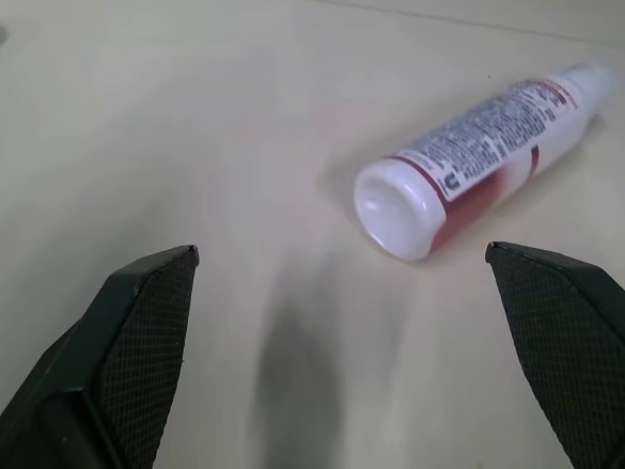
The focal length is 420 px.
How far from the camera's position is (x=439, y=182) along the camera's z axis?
146 millimetres

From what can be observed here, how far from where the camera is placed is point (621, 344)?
0.061 metres

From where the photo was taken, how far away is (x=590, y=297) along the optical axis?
69 millimetres

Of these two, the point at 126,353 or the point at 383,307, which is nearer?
the point at 126,353

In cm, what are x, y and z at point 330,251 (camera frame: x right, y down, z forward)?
(0.7, 0.7, 16.3)

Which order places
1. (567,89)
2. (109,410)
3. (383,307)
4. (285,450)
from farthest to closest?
(567,89) → (383,307) → (285,450) → (109,410)

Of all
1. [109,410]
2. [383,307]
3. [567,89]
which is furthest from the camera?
[567,89]

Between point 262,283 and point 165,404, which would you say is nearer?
point 165,404

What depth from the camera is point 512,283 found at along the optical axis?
92mm

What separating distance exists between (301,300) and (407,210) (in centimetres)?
4.8

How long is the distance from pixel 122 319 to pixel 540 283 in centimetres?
7.5

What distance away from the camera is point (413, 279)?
158mm

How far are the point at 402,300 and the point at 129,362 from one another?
0.348ft

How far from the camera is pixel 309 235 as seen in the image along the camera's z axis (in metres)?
0.167

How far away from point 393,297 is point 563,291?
0.080 m

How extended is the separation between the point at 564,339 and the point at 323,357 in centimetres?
7.6

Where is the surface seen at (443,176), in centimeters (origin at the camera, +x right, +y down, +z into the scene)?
(4.5, -2.0, 14.7)

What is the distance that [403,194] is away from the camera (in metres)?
0.145

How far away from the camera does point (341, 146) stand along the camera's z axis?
20.1 centimetres

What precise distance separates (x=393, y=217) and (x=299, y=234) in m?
0.037

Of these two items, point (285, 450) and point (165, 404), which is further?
point (285, 450)

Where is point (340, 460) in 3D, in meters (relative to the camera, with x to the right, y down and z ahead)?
(0.008, 0.062, 0.116)

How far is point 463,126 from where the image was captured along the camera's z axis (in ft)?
0.543
